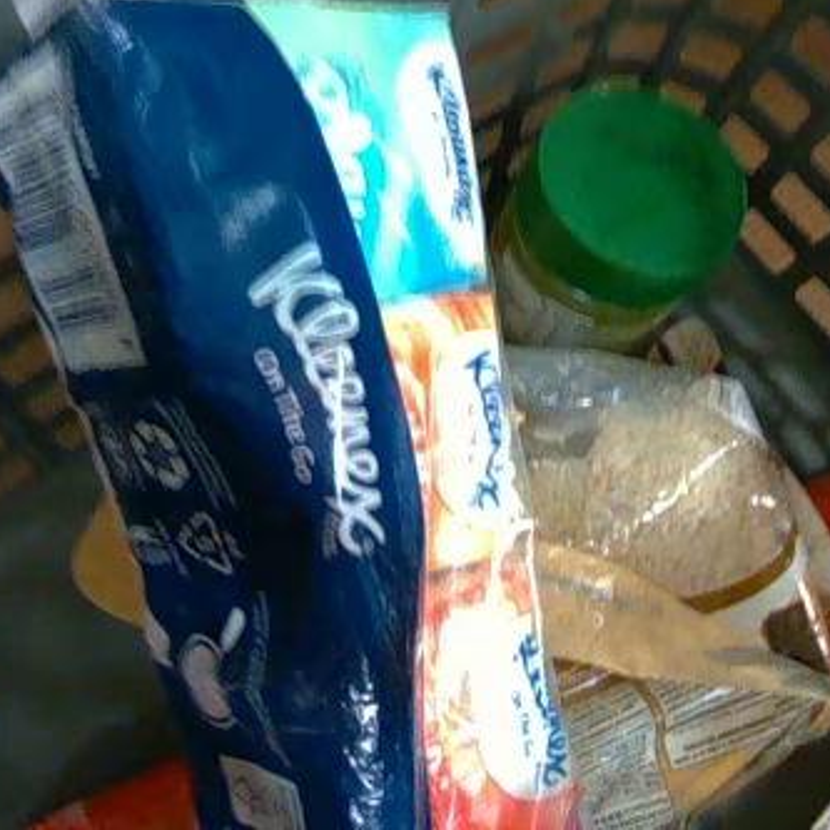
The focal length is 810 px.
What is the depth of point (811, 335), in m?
0.321
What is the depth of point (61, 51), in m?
0.117
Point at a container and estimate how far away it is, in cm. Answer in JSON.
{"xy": [619, 220], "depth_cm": 24.0}
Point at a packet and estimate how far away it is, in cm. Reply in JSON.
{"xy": [228, 135], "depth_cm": 12.0}
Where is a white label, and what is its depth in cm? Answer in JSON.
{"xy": [260, 781], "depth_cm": 14.3}
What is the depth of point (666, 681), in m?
0.219
